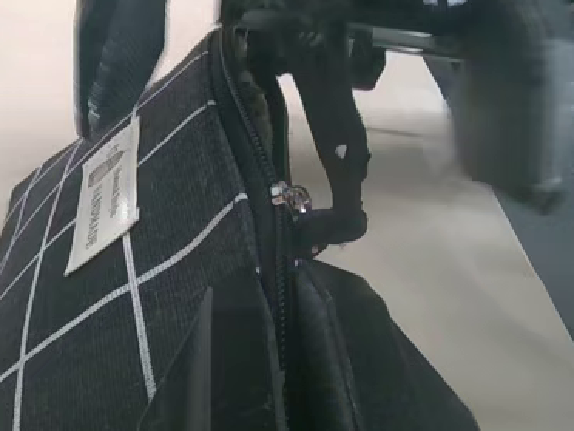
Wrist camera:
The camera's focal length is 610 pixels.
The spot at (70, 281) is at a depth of 6.2 inches.
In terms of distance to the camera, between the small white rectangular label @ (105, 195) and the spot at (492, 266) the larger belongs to the spot at (492, 266).
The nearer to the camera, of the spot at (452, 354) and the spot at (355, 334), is the spot at (355, 334).
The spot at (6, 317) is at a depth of 6.6 inches.
